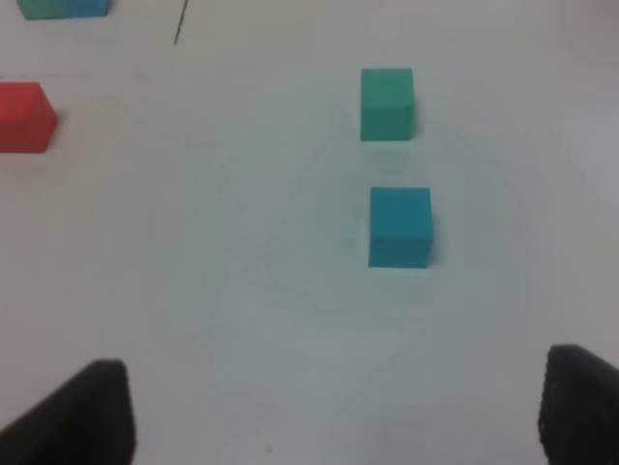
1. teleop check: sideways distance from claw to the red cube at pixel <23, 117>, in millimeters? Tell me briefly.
Maybe 212 mm left.
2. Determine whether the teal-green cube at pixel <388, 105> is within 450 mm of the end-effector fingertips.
Yep.
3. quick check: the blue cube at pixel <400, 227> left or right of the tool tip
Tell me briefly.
Easy: right.
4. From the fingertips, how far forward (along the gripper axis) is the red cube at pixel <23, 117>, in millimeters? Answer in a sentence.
The red cube at pixel <23, 117> is 362 mm ahead.
